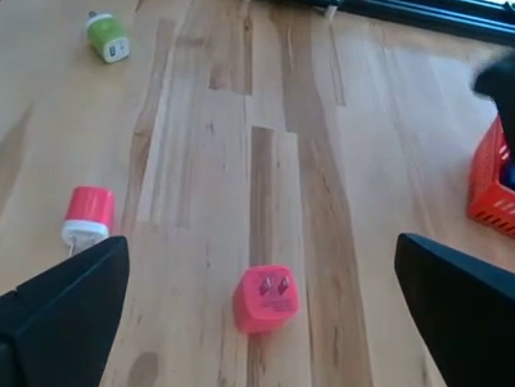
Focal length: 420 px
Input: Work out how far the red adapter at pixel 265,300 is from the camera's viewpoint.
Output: about 0.259 m
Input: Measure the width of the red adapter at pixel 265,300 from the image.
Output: about 0.042 m
